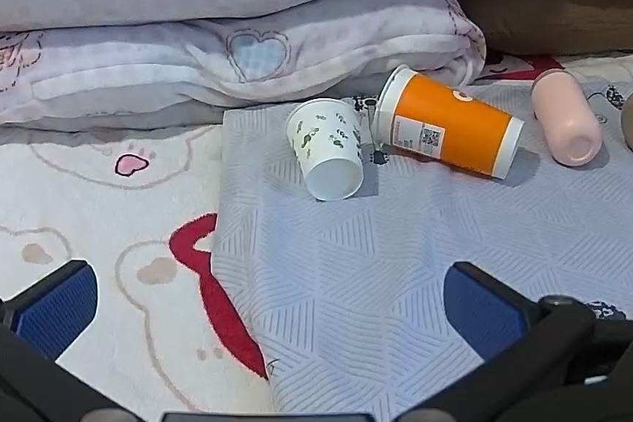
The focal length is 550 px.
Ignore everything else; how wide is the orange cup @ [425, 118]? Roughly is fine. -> 3 inches
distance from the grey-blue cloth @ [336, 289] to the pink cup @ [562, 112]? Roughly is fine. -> 12 inches
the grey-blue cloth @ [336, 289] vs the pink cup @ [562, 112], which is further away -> the pink cup
